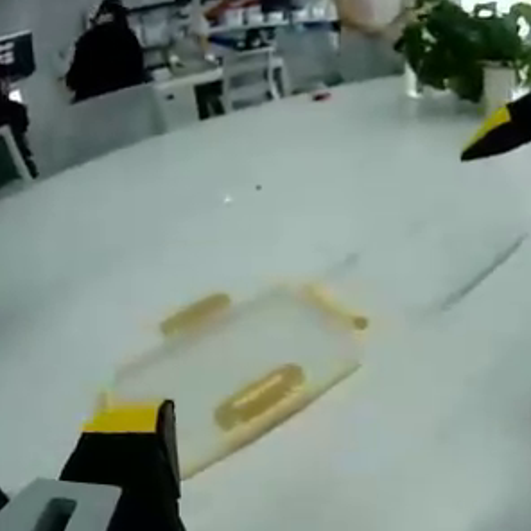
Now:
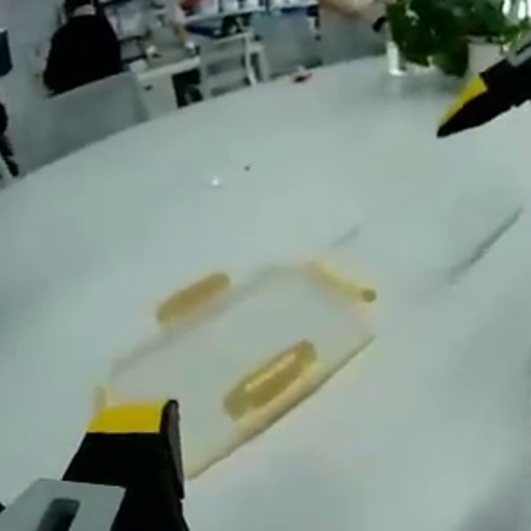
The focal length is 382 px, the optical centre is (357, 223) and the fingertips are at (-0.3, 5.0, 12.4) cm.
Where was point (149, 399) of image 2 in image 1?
[145, 401]
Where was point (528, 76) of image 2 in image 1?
out of view
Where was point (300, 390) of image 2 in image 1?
[288, 407]
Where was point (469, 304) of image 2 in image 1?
[461, 331]
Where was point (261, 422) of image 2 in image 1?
[250, 434]
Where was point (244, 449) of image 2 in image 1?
[235, 457]
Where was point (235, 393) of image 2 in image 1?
[225, 408]
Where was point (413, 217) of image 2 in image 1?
[414, 245]
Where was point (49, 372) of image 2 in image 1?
[56, 373]
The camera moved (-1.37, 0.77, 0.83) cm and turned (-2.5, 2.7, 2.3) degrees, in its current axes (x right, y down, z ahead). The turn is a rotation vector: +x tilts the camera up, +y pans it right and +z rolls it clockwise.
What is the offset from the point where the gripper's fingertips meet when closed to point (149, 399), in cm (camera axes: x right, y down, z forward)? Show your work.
In image 1: (145, 401)
Lens distortion: too large to triangulate
Depth by eye ≈ 19.4 cm
Right of the camera ≈ -13.0 cm
Down from the camera ≈ 11.0 cm
Offset = (right, down, depth) - fingertips = (-13.0, 11.0, 19.4) - (-0.3, 5.0, 12.4) = (-12.7, 6.0, 7.0) cm
Between the fingers? no
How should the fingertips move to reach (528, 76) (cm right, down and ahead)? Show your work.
In image 1: out of view, so can't triangulate
Depth by eye ≈ 22.1 cm
Right of the camera ≈ 11.3 cm
Down from the camera ≈ -9.7 cm
Offset = (right, down, depth) - fingertips = (11.3, -9.7, 22.1) - (-0.3, 5.0, 12.4) = (11.6, -14.7, 9.7) cm
Between the fingers? no
